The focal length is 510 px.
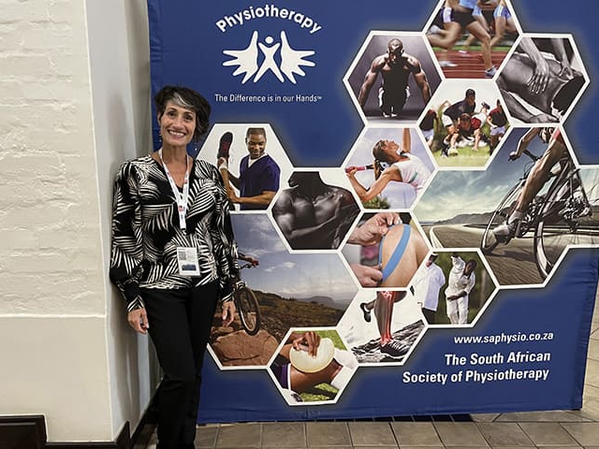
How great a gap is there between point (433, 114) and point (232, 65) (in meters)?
0.85

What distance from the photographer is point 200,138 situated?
2071mm

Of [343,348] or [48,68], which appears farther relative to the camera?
[343,348]

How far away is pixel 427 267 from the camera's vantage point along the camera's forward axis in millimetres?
2229

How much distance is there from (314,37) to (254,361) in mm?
1384

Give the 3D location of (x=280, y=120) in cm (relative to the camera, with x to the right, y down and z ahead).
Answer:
(-8, -43, 209)

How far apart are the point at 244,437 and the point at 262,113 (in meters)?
1.38

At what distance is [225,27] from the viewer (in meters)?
2.02

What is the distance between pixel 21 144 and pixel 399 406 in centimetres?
186

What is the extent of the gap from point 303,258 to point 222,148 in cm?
57

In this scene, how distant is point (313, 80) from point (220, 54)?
1.26 feet

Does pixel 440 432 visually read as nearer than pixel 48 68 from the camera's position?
No

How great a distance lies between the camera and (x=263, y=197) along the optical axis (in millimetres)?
2128

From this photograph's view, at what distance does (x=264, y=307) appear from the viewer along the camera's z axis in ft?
7.23

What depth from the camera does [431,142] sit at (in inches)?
84.9

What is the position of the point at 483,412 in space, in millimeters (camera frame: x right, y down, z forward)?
(841, 859, 2360)

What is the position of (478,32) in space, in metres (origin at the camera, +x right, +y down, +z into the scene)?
(0.74, -0.79, 2.12)

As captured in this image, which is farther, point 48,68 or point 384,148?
point 384,148

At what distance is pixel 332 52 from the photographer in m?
2.07

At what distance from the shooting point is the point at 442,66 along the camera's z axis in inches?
83.5

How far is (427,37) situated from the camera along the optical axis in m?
2.10
